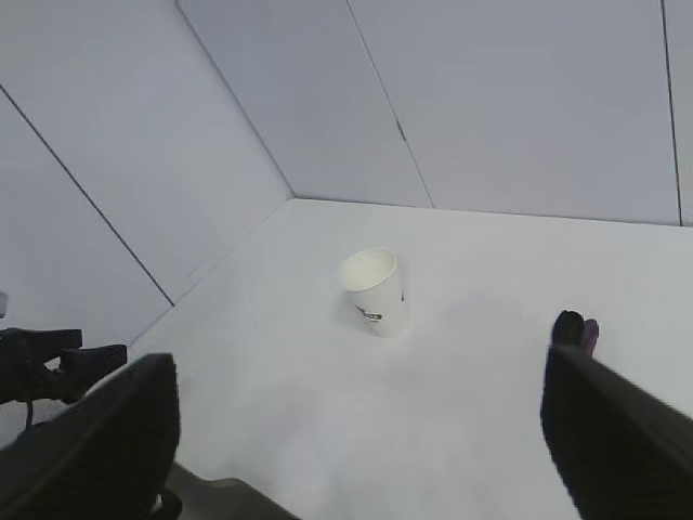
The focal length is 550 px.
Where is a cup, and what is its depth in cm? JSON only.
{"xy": [369, 275], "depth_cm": 76.0}
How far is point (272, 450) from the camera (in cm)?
69.5
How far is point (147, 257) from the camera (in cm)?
107.3
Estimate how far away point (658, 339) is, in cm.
64.2
